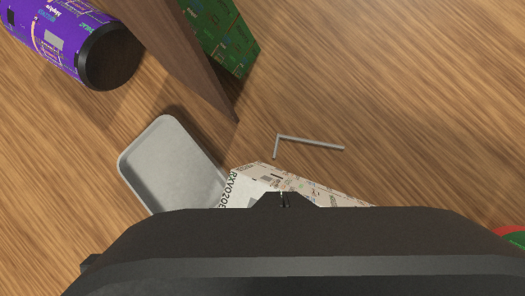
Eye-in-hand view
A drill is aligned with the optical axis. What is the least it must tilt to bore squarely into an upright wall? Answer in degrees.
79 degrees
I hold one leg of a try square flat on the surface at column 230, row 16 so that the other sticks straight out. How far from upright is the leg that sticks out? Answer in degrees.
90 degrees
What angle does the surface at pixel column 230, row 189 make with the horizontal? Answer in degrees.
0 degrees
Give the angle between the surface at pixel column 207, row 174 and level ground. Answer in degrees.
0 degrees
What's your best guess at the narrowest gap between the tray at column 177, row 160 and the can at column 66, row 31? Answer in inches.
2 in
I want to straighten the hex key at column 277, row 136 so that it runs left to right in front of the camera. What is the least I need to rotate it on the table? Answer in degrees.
11 degrees
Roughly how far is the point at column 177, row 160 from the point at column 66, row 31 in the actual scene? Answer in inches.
6 in
